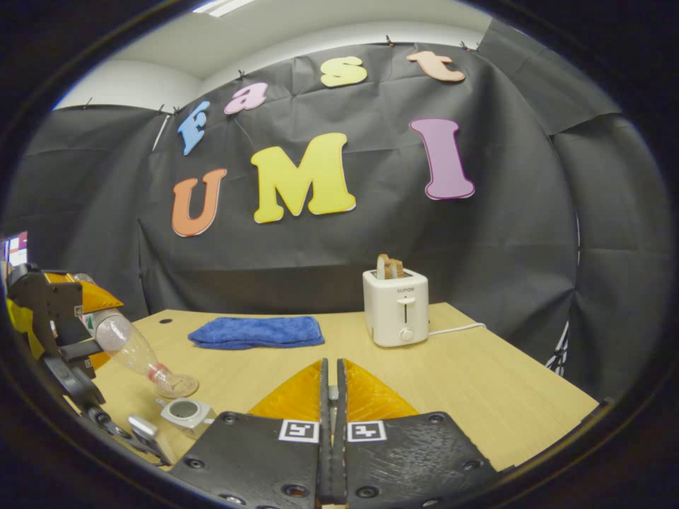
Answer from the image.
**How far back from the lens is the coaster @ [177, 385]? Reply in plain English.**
The camera is separated from the coaster @ [177, 385] by 260 millimeters.

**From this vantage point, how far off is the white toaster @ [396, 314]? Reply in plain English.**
The scene depth at the white toaster @ [396, 314] is 429 millimeters.

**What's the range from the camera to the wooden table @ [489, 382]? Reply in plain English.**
The photo places the wooden table @ [489, 382] at a depth of 245 millimeters.

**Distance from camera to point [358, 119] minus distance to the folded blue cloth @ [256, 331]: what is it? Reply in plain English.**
How much farther point [358, 119] is than the folded blue cloth @ [256, 331] from the camera: 130 millimeters.

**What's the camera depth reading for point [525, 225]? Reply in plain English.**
Looking through the camera, point [525, 225] is about 522 millimeters away.

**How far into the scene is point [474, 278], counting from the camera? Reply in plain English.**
Point [474, 278] has a depth from the camera of 598 millimeters.

